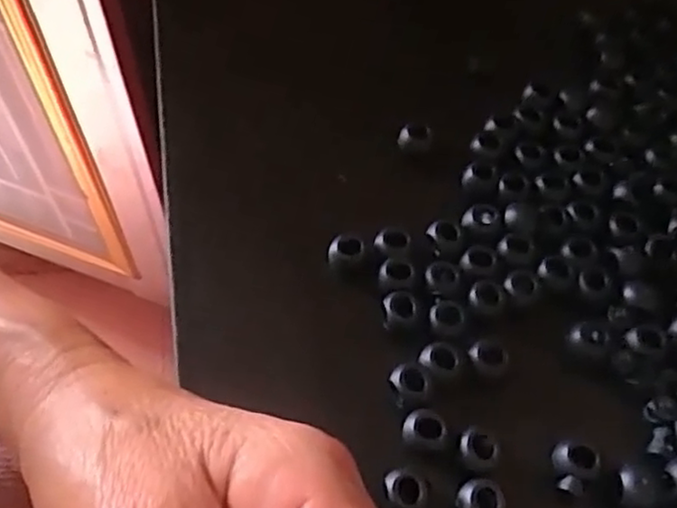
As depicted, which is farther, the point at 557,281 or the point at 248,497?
the point at 557,281

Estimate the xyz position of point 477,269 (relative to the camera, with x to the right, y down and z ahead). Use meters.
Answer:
(0.052, 0.006, 0.256)

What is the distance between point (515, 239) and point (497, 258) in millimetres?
12

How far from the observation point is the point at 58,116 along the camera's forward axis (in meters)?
0.66

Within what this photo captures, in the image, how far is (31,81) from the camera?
2.059ft

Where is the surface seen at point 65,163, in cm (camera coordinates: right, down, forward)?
(-29.3, -9.7, 73.5)

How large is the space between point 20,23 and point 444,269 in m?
0.47

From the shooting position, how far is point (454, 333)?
0.801 ft

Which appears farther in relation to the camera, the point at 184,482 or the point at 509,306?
the point at 509,306

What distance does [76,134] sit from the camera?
66.9 centimetres

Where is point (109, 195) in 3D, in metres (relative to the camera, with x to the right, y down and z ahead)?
(-0.247, -0.063, 0.742)

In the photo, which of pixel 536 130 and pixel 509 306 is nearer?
pixel 509 306

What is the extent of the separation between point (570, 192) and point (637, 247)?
34 millimetres

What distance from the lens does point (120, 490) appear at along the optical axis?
15.0cm

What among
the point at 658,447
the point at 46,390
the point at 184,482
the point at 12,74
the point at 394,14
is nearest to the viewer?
the point at 184,482

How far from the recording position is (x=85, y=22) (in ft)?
1.71

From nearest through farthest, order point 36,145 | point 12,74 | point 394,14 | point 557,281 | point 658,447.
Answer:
point 658,447
point 557,281
point 394,14
point 12,74
point 36,145

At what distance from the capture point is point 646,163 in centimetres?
28.9

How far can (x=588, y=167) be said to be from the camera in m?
0.29

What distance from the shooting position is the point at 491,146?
0.29m

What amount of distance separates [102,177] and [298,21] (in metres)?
0.29

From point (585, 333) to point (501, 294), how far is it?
0.107 ft

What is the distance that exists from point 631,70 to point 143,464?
0.28m
